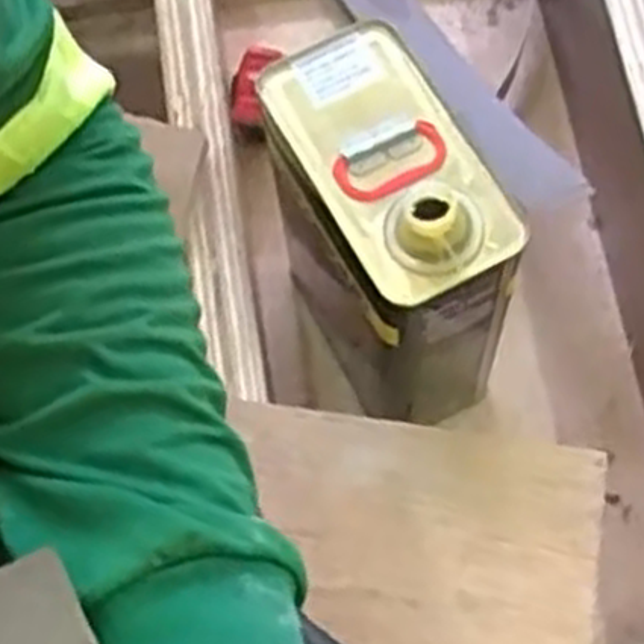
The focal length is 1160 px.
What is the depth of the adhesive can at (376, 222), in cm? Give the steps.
Edge pixels: (285, 56), (477, 403)
Real span ≈ 25.7 cm
Span in the image = √((477 - 285)² + (403 - 56)²) = 397 px
Depth = focal length × real span / span in the image = 1160 × 25.7 / 397 = 75.1 cm
